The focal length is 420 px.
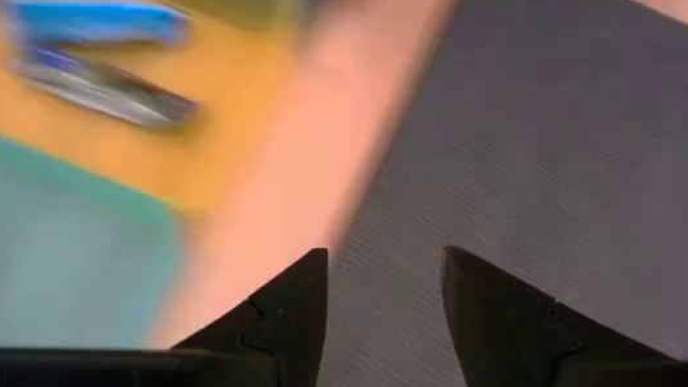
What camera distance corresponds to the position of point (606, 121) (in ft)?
1.28

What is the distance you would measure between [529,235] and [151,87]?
1.037ft

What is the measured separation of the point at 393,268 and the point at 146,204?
18.5 centimetres

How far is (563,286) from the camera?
33.0 centimetres

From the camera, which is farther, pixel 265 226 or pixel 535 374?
pixel 265 226

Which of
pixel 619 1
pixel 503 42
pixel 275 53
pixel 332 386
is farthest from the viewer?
pixel 619 1

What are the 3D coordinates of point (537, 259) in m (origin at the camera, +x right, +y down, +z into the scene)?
(0.152, 0.052, 0.335)

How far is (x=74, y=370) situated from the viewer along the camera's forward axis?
0.04 meters

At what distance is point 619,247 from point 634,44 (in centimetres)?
22.2

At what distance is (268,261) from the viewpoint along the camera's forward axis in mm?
300

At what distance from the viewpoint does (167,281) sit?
0.929 feet

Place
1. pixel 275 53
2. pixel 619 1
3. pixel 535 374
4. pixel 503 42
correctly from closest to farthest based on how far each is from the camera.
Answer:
pixel 535 374 < pixel 275 53 < pixel 503 42 < pixel 619 1

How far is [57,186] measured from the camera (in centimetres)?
29.3

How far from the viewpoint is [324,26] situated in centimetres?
38.1

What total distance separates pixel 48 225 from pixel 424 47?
1.106 ft

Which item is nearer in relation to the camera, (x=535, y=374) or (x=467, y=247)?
(x=535, y=374)

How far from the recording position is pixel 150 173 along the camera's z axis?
1.007ft

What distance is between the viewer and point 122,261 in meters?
0.28

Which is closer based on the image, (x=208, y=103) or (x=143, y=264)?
(x=143, y=264)

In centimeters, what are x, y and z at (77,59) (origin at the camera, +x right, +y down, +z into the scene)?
(-19.8, -10.0, 30.5)

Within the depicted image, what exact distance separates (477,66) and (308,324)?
14.40 inches

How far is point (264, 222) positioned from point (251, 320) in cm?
24.7

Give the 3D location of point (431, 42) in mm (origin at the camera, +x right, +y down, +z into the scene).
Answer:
(81, -141, 393)
